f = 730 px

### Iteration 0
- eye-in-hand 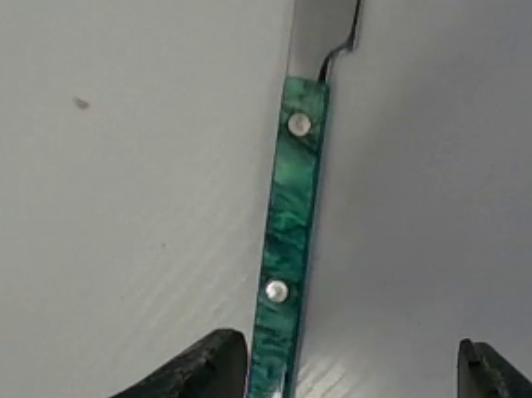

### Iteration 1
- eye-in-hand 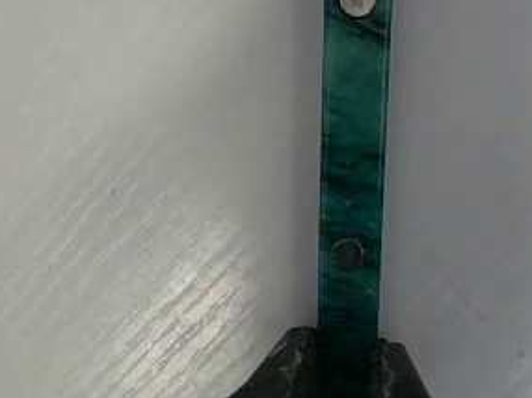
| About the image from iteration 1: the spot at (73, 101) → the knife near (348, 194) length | 5.5 centimetres. |
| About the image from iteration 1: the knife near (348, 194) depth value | 13.6 centimetres. |
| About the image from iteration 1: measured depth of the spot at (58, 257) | 15.3 centimetres. |
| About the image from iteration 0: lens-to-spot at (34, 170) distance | 22.7 centimetres. |
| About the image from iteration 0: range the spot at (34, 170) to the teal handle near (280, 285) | 8.1 centimetres. |
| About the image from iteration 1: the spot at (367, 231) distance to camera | 13.6 centimetres. |
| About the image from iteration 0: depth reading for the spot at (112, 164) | 22.1 centimetres. |
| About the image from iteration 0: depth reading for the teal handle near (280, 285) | 20.5 centimetres. |
